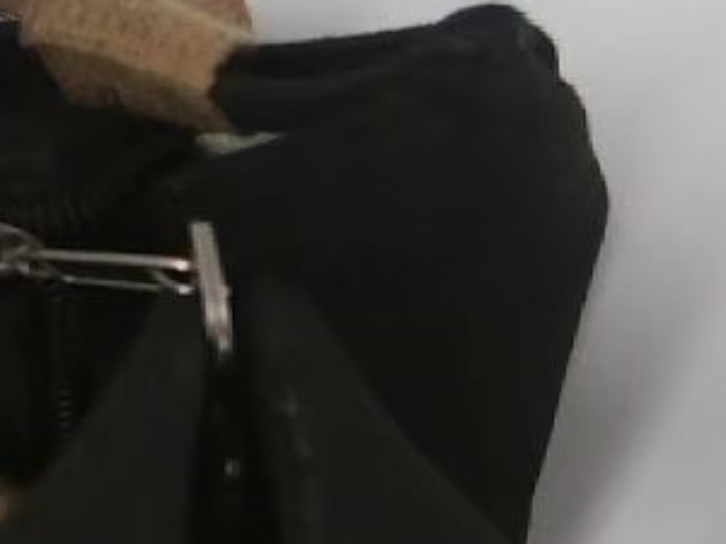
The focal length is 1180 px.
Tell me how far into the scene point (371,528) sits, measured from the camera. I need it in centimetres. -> 8.0 cm
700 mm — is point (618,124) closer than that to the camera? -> Yes
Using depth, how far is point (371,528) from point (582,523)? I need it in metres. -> 0.239 m
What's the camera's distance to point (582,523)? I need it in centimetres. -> 30.9 cm
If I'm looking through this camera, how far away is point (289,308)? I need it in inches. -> 4.5 in
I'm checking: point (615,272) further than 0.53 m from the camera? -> No
